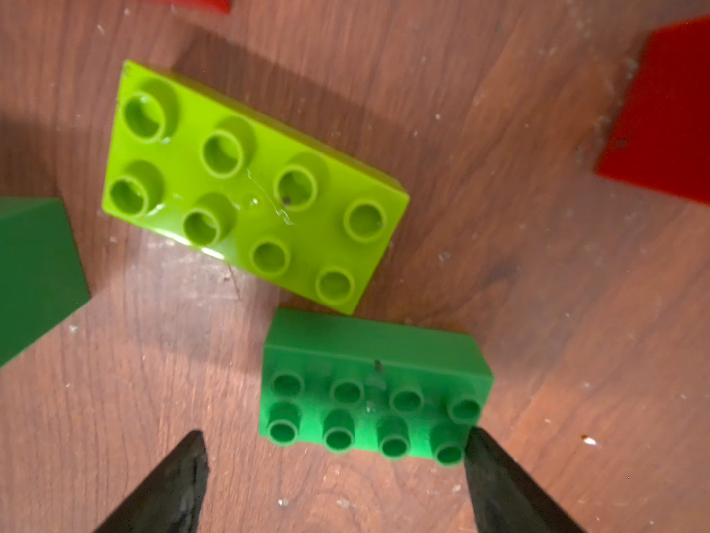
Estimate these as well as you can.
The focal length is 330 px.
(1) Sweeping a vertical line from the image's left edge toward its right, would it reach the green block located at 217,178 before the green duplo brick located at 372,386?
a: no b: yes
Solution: b
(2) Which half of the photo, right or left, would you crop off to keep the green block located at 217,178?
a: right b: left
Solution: a
